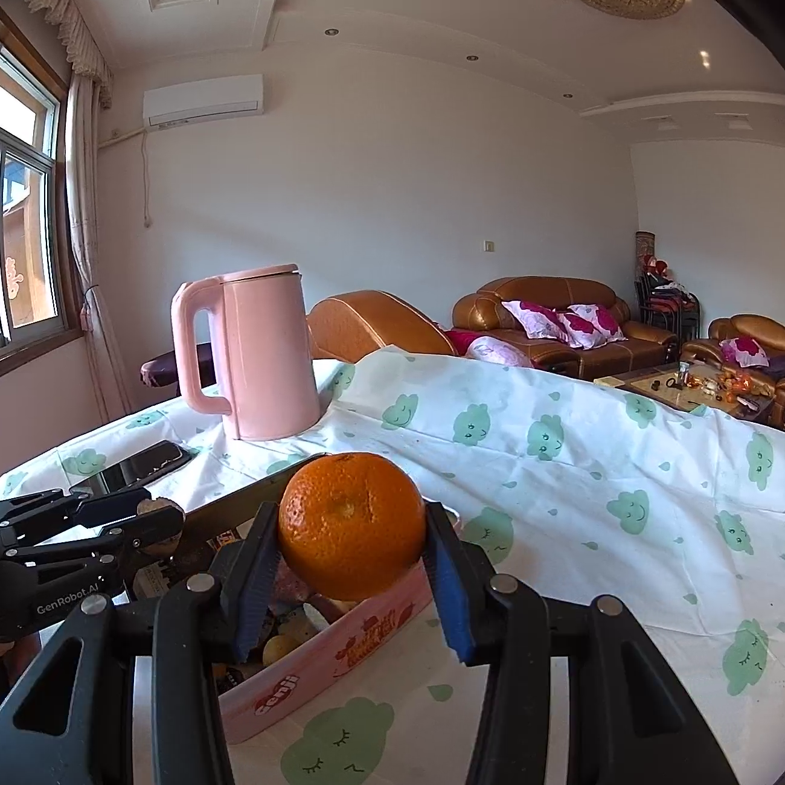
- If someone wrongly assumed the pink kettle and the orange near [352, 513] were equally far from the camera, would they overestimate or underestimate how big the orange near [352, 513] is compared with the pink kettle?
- overestimate
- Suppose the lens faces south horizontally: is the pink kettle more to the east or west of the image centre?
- east
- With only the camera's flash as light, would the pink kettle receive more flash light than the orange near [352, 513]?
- no
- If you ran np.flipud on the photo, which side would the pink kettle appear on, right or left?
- left
